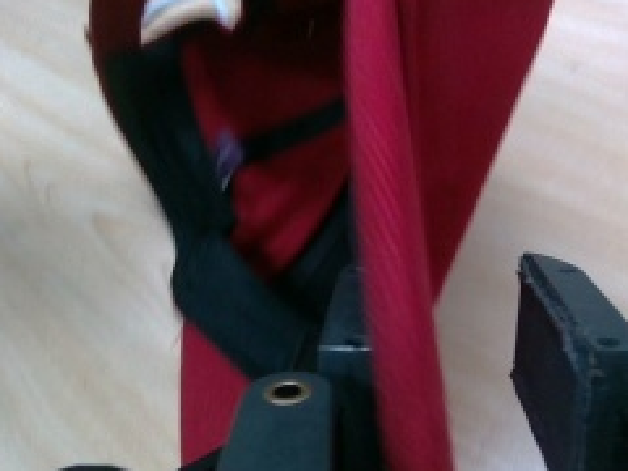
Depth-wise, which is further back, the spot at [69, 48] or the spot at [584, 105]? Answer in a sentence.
For the spot at [69, 48] versus the spot at [584, 105], the deeper object is the spot at [69, 48].
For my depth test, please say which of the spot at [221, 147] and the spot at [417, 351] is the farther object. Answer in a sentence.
Comparing the spot at [221, 147] with the spot at [417, 351], the object at greater depth is the spot at [221, 147].
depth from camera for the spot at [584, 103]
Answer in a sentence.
In camera coordinates, the spot at [584, 103] has a depth of 27.0 cm.
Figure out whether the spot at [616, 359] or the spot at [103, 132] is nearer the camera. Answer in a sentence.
Comparing the spot at [103, 132] and the spot at [616, 359], the smaller distance from the camera belongs to the spot at [616, 359].
